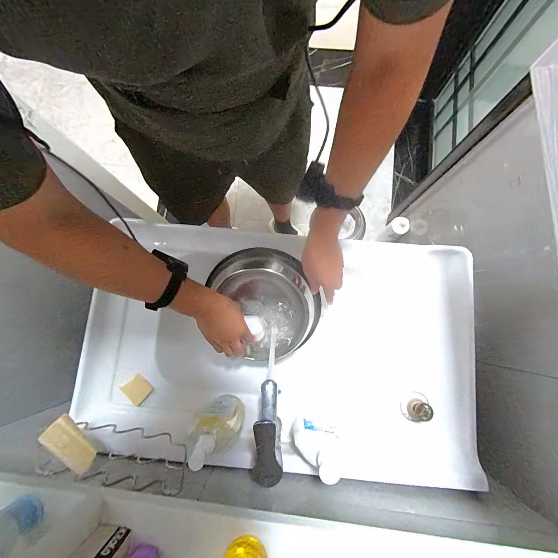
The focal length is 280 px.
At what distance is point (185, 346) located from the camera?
25.65 inches

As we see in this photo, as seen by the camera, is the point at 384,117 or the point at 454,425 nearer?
the point at 384,117

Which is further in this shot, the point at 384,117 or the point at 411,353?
the point at 411,353

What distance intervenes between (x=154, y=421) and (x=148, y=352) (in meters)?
0.141

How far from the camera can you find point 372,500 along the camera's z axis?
47.9cm

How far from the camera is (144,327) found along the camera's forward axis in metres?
0.609

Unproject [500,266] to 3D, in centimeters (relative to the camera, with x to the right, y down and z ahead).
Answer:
(51.3, -2.8, 64.8)

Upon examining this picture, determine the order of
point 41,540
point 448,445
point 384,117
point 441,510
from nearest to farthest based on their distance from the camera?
point 41,540 → point 384,117 → point 441,510 → point 448,445

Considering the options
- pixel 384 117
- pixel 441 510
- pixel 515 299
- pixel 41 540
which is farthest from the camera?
pixel 515 299

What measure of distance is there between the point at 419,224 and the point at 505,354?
63.8 cm

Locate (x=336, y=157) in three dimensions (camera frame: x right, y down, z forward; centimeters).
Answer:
(8.2, -17.6, 40.4)

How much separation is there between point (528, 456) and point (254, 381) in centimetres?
57.0

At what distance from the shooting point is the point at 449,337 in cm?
60.6

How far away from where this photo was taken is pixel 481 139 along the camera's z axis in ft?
2.414

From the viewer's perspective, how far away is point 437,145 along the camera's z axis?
1311mm

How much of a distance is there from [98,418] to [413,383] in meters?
0.663

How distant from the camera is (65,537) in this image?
8.85 inches

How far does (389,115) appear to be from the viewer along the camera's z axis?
325mm

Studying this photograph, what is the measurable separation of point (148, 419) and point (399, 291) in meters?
0.625

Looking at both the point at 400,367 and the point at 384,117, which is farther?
the point at 400,367

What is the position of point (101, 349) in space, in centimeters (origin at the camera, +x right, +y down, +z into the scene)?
(-37.1, 14.8, 58.6)

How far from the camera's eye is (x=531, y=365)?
572mm

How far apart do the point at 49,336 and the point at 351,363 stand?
2.353ft
